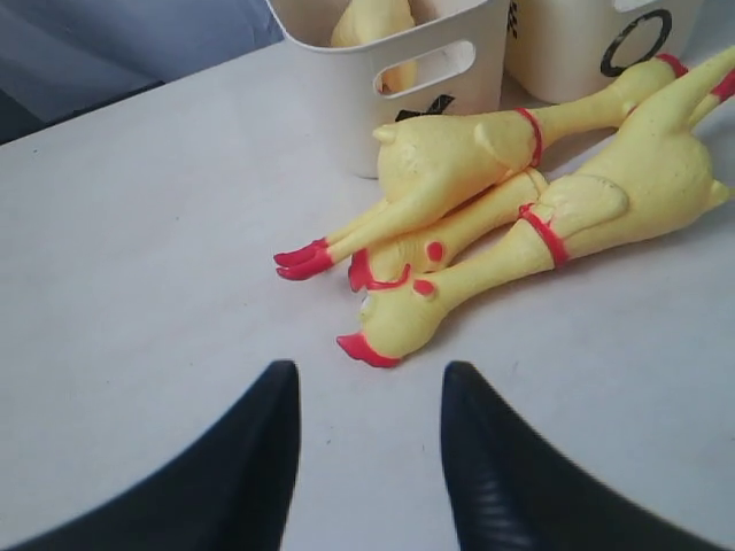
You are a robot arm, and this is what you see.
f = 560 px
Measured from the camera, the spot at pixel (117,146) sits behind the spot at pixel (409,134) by 19.1 centimeters.
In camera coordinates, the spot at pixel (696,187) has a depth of 38.1 centimeters.
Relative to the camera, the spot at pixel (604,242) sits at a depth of 39.4 centimeters.
